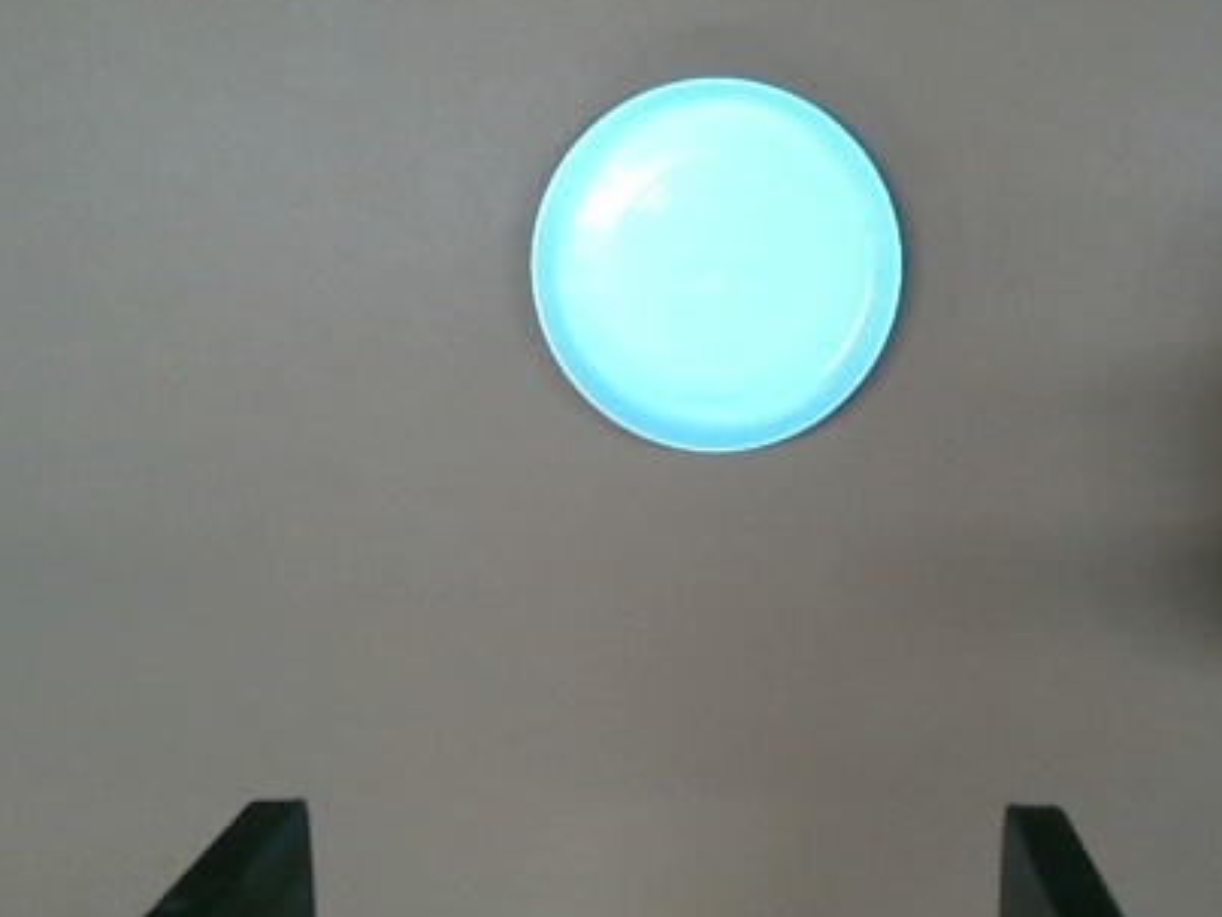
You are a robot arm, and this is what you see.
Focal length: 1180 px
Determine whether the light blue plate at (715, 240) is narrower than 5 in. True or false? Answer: False.
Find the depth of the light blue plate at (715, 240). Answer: The camera is 0.597 m from the light blue plate at (715, 240).
